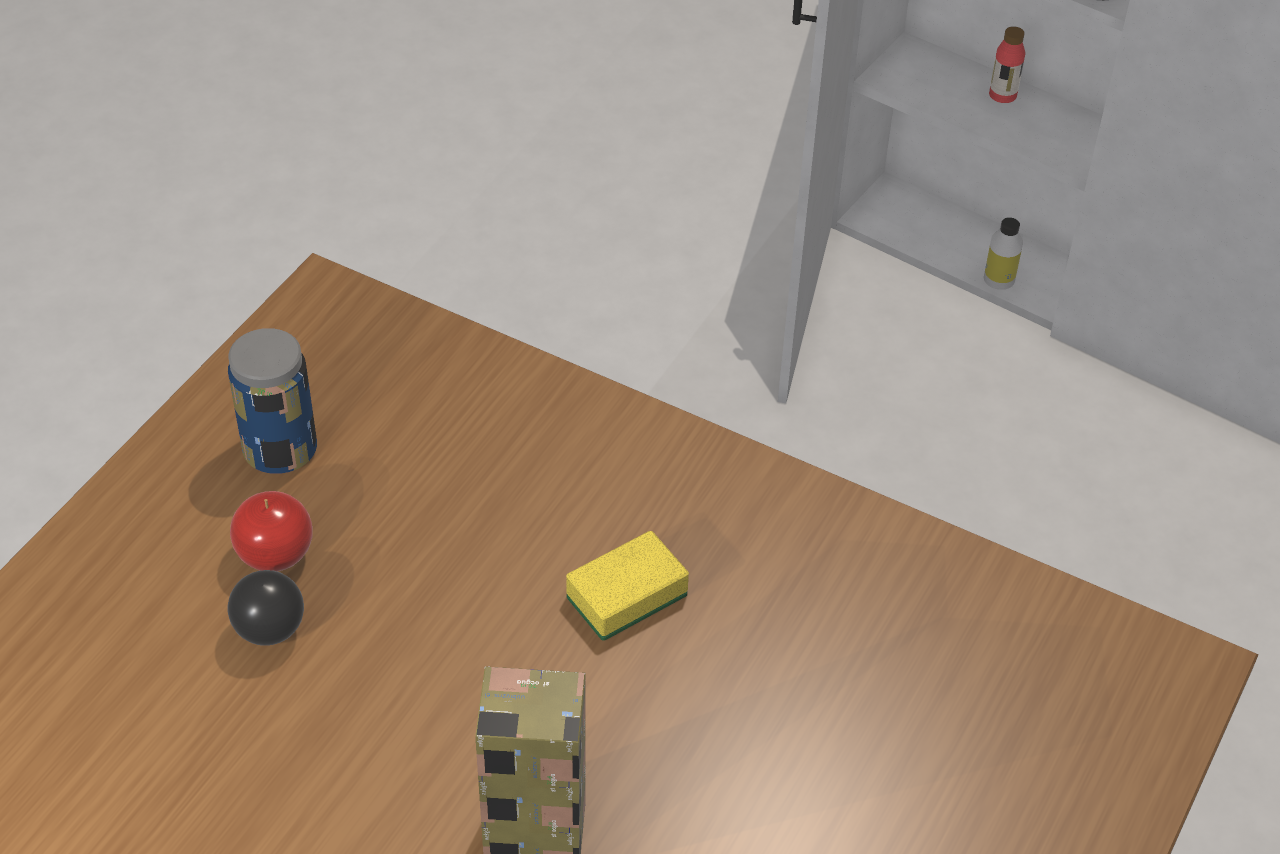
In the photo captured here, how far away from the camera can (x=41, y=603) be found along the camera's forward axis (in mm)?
1883

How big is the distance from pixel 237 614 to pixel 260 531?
0.280 feet

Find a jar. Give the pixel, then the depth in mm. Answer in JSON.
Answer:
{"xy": [272, 400], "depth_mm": 1909}

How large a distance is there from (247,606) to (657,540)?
1.223 feet

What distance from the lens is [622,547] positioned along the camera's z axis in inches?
74.64

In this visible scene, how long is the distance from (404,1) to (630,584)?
7.630ft

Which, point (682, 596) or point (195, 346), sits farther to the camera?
point (195, 346)

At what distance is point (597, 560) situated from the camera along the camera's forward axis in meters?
1.885

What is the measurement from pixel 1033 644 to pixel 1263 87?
1.275m

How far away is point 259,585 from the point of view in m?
1.818

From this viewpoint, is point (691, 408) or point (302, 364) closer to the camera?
point (302, 364)

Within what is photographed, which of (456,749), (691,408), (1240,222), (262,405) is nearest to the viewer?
(456,749)

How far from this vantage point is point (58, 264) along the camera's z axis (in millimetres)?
3446

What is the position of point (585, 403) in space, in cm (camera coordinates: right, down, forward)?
(-5.4, -2.3, 206.1)

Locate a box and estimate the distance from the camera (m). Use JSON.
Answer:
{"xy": [531, 761], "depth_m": 1.589}

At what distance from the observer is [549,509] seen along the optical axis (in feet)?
6.460

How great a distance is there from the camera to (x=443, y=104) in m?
3.744

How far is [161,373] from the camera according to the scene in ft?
10.780

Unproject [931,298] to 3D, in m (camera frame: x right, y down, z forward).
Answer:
(0.481, -0.212, 3.435)
